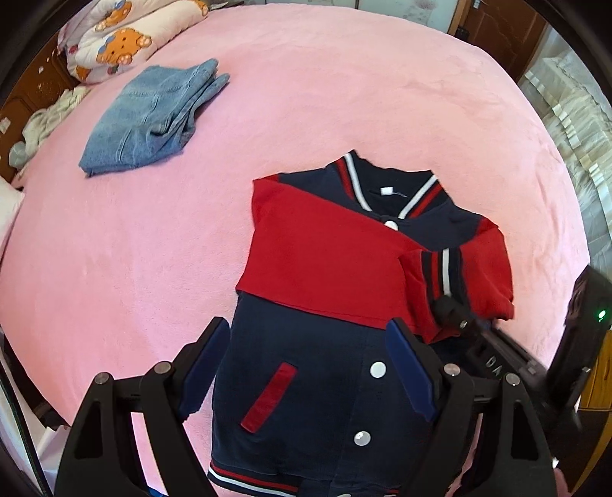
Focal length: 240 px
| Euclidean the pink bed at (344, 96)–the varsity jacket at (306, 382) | 49 cm |
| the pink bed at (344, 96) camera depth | 38 cm |
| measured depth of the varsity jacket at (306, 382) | 21 cm |
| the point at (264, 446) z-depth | 19 cm |
